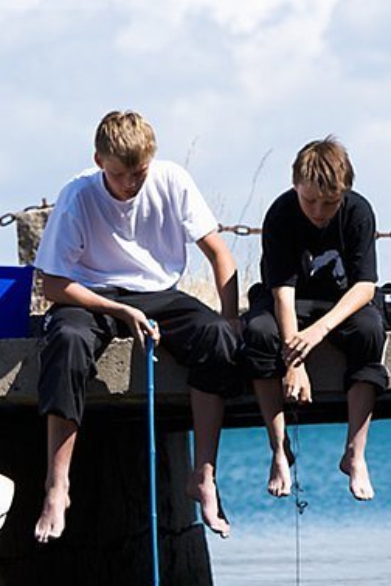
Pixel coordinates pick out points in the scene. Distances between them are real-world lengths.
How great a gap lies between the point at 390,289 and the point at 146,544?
6.60m

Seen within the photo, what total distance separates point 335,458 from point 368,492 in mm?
64224

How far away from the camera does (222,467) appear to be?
2859 inches

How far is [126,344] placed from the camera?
1229 cm

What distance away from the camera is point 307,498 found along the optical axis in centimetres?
4962

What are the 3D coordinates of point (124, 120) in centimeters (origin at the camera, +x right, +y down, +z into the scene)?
(-27, -66, 1159)

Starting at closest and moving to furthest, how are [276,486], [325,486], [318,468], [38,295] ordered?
[276,486], [38,295], [325,486], [318,468]

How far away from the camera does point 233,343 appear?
11.9 metres

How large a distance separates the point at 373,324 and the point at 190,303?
0.76 meters

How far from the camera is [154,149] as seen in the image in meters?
11.7

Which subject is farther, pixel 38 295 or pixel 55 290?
pixel 38 295

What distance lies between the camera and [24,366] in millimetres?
12407

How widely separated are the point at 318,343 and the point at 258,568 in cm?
1223

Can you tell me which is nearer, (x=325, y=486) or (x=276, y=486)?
(x=276, y=486)

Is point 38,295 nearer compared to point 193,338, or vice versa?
point 193,338

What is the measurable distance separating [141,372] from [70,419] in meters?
0.75

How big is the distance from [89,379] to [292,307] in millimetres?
959

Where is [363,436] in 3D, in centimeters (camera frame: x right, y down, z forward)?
(67, 57, 1199)

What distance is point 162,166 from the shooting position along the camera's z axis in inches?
479

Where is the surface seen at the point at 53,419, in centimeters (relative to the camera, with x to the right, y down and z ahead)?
(-55, 49, 1170)

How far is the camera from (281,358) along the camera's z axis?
1180cm

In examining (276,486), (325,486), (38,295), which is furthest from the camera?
(325,486)

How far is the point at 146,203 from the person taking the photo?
1209cm
